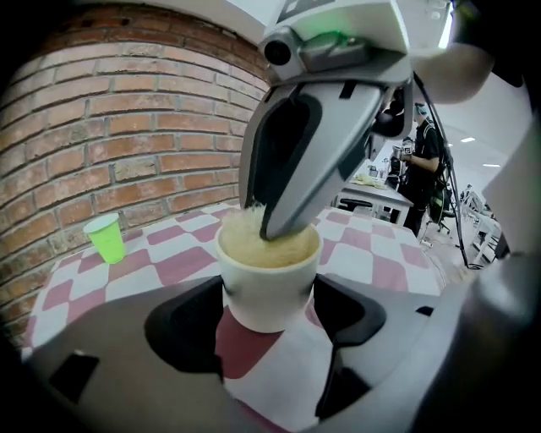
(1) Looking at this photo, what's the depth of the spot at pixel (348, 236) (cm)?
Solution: 27.2 cm
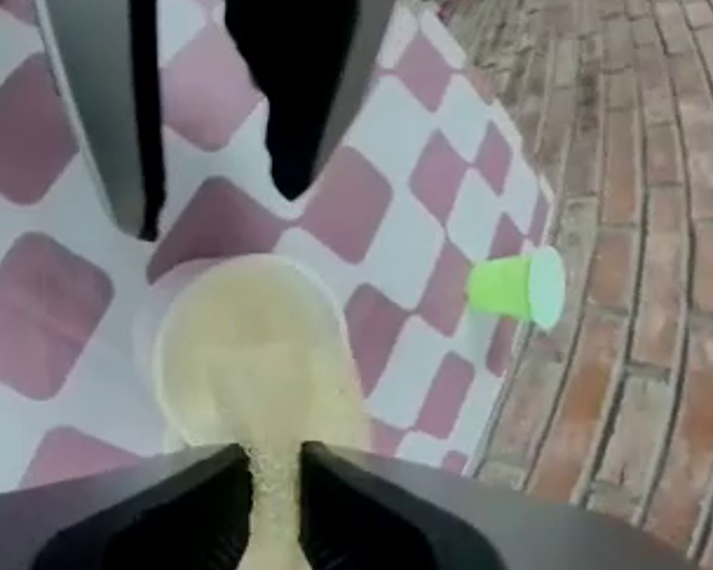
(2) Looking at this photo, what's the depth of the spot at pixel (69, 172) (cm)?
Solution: 15.7 cm
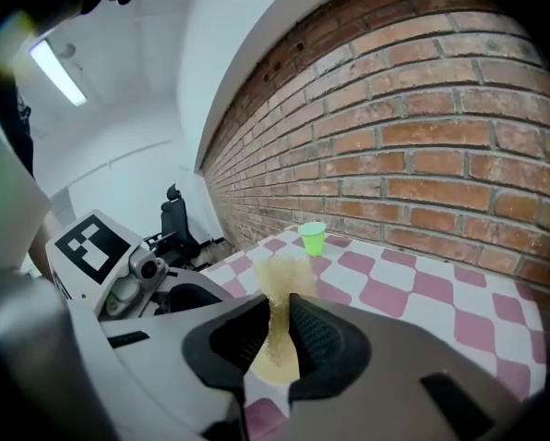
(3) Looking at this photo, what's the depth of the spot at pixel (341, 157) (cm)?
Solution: 34.9 cm
